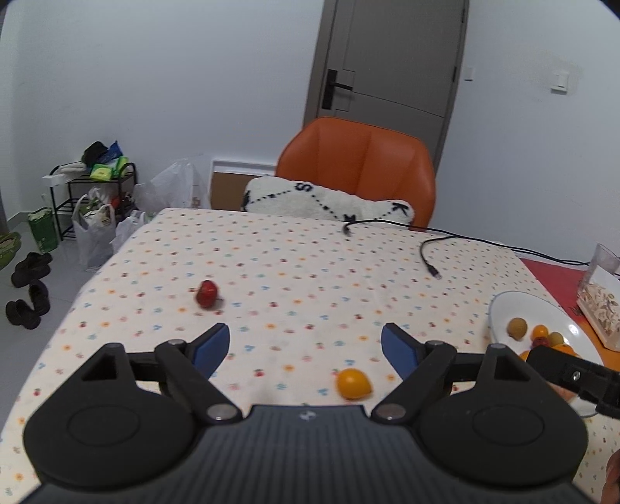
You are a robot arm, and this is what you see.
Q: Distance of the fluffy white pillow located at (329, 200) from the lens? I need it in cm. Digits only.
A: 76.8
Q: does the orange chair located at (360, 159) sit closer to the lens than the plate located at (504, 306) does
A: No.
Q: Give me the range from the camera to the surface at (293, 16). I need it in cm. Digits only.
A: 114.2
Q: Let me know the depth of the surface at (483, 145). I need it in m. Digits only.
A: 1.190
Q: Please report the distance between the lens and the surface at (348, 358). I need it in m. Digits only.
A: 0.242
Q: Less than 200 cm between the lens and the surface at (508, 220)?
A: Yes.
